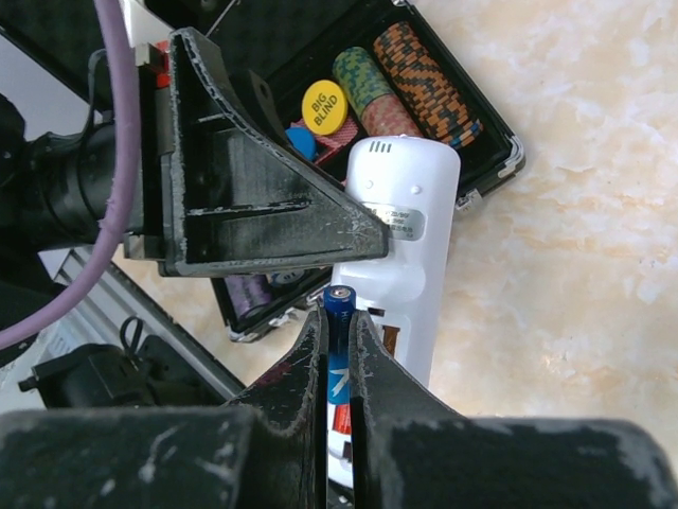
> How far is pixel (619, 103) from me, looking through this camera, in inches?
The estimated depth of pixel (619, 103) from the camera is 13.6 inches.
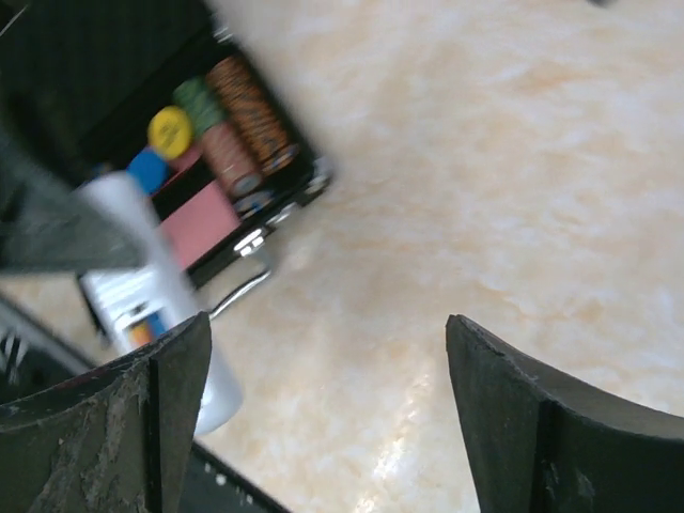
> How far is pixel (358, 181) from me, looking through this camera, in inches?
The estimated depth of pixel (358, 181) from the camera is 17.8 inches.
